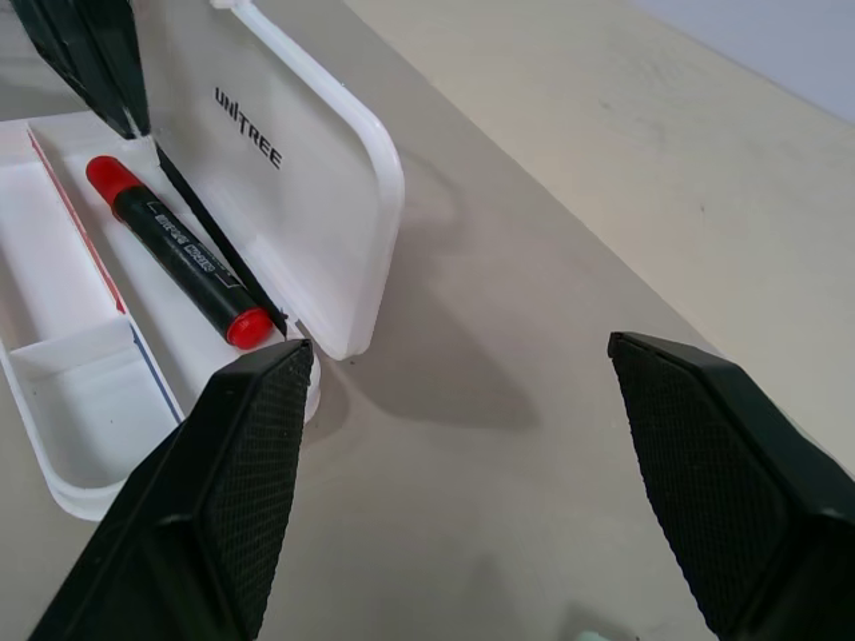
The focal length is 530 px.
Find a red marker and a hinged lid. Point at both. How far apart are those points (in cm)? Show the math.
Red marker: pixel (189, 261), depth: about 20.5 cm
Hinged lid: pixel (291, 166), depth: about 17.5 cm
Difference in the image plane: about 5.5 cm
Depth difference = 20.5 - 17.5 = 3.0 cm
Straight-line distance = sqrt(difference in the image plane^2 + depth difference^2) = sqrt(5.5^2 + 3.0^2) = 6.3 cm
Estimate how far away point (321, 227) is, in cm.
17.0
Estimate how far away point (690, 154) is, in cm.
37.8
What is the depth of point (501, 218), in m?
0.285
